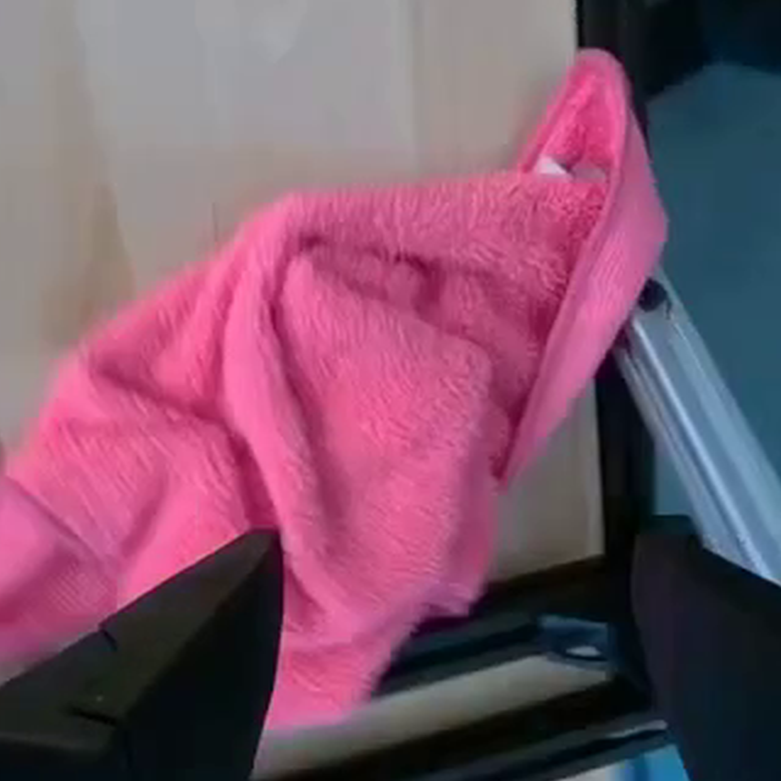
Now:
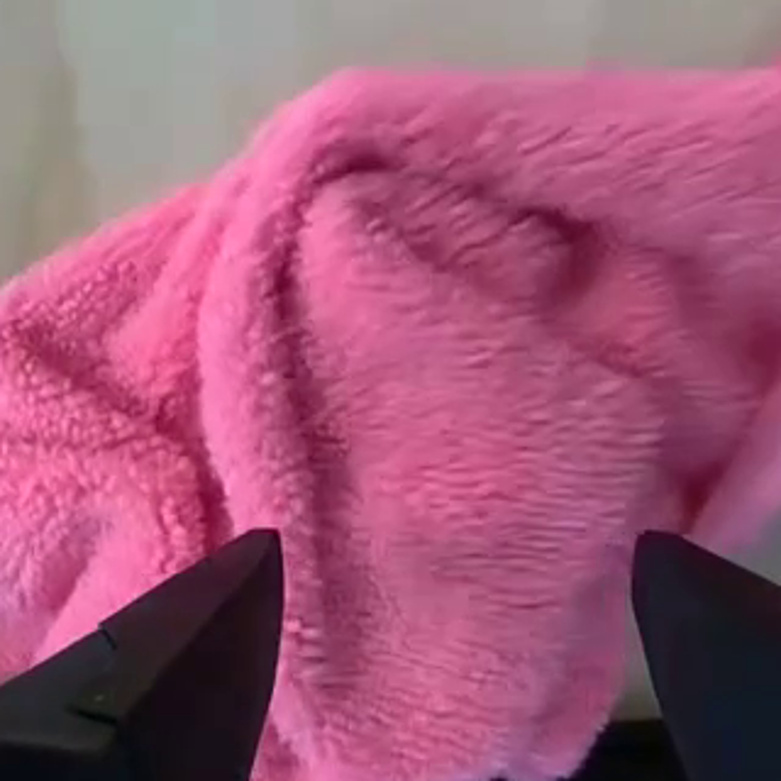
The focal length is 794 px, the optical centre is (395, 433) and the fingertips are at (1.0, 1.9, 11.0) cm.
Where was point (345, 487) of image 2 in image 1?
[324, 426]
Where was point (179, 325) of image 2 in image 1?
[203, 349]
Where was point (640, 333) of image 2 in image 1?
[471, 318]
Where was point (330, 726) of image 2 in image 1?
[334, 572]
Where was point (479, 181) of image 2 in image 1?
[375, 245]
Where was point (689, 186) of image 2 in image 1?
[483, 236]
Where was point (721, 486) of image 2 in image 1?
[529, 404]
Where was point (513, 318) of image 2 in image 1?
[404, 317]
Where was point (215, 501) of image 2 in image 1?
[244, 453]
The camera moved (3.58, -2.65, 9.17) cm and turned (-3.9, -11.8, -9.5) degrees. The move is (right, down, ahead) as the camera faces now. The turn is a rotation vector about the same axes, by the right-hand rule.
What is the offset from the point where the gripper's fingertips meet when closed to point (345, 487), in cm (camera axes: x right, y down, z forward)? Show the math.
Same point in image 1: (324, 426)
Lens distortion: small
Without the rotation = (324, 426) rotated by (3.9, 11.8, 9.5) degrees = (494, 374)
Parallax in x = 494 - 345 = 149 px
Pixels from centre = 494 - 395 = 99 px
Depth = (focal length · move right - pixels from centre · move ahead) / parallax = (794 · 3.58 - 99 · 9.17) / 149 = (2842.52 - 907.83) / 149 = 1934.69 / 149 = 13.0 cm
Right of the camera = (x - centre x) · depth / focal length = (345 - 395) · 13.0 / 794 = -0.8 cm
Down from the camera = (y - centre y) · depth / focal length = (487 - 433) · 13.0 / 794 = 0.9 cm
Offset = (right, down, depth) - fingertips = (-0.8, 0.9, 13.0) - (1.0, 1.9, 11.0) = (-1.8, -1.0, 2.0) cm
Between the fingers? no
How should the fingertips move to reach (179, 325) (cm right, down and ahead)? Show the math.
Same point in image 1: (203, 349)
Lens distortion: small
Without the rotation = (203, 349) rotated by (3.9, 11.8, 9.5) degrees = (389, 280)
Parallax in x = 389 - 179 = 210 px
Pixels from centre = 389 - 395 = -6 px
Depth = (focal length · move right - pixels from centre · move ahead) / parallax = (794 · 3.58 - (-6) · 9.17) / 210 = (2842.52 - (-55.02)) / 210 = 2897.54 / 210 = 13.8 cm
Right of the camera = (x - centre x) · depth / focal length = (179 - 395) · 13.8 / 794 = -3.8 cm
Down from the camera = (y - centre y) · depth / focal length = (325 - 433) · 13.8 / 794 = -1.9 cm
Offset = (right, down, depth) - fingertips = (-3.8, -1.9, 13.8) - (1.0, 1.9, 11.0) = (-4.8, -3.8, 2.8) cm
Between the fingers? no
